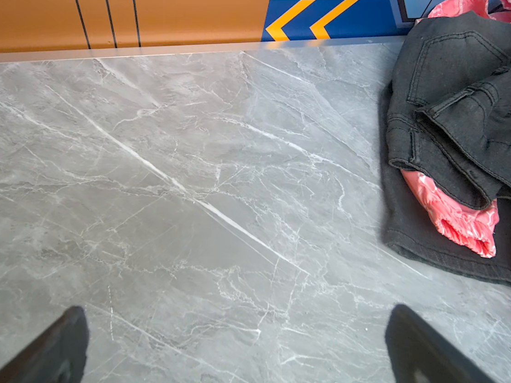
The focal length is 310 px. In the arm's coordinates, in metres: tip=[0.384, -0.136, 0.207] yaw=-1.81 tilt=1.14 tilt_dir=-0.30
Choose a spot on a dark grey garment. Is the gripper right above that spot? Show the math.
Dark grey garment: pixel (499, 100)
Where the gripper would land: (203, 378)
Gap right in the image ≈ 0.331 m
Gap up in the image ≈ 0.252 m
Image right, in the arm's axes = (cos(yaw), sin(yaw)) = (cos(-1.81), sin(-1.81)) = (-0.237, -0.972)
Image up, in the arm's axes = (-sin(yaw), cos(yaw)) = (0.972, -0.237)
Move = gap right · image right + gap up · image up = 0.331 · (-0.237, -0.972) + 0.252 · (0.972, -0.237) = (0.166, -0.381) m
Goal = tip + move = (0.384, -0.136) + (0.166, -0.381) = (0.550, -0.517) m
Distance to move = √(0.166² + (-0.381)²) = 0.416 m
Lined up (within 0.02 m)? 0.416 ≥ 0.02, so no
